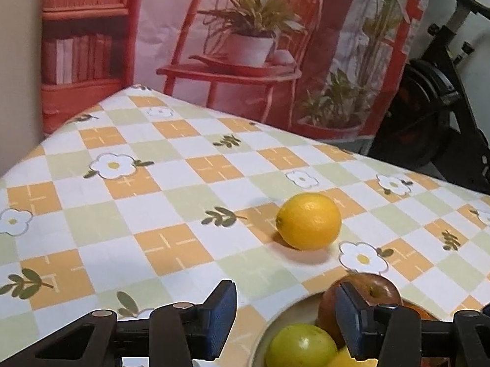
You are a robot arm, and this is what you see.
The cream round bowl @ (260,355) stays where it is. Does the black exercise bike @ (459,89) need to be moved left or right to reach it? left
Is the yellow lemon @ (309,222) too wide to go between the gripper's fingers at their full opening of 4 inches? No
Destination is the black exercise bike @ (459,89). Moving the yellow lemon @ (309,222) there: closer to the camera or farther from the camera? farther
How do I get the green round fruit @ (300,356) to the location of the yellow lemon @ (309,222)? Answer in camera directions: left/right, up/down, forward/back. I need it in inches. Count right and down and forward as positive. [0.5, -3.1, 4.7]
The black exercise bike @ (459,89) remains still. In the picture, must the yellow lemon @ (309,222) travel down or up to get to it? up
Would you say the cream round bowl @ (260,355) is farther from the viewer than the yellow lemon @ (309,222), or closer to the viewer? closer
